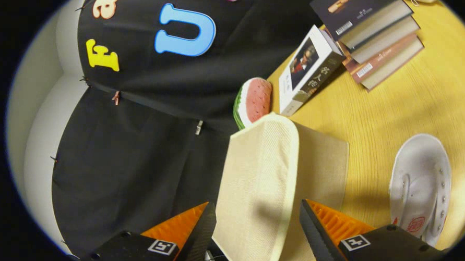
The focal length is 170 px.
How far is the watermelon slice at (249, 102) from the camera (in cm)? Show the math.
Real span ~ 12.7 cm
Edge pixels: (234, 102), (270, 104)
Span in the image = sqrt((270 - 234)**2 + (104 - 102)**2) = 36 px
Depth = focal length * real span / span in the image = 170 * 12.7 / 36 = 60.0 cm
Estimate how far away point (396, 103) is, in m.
0.21
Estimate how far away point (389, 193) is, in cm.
18.9
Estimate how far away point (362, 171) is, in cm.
25.4
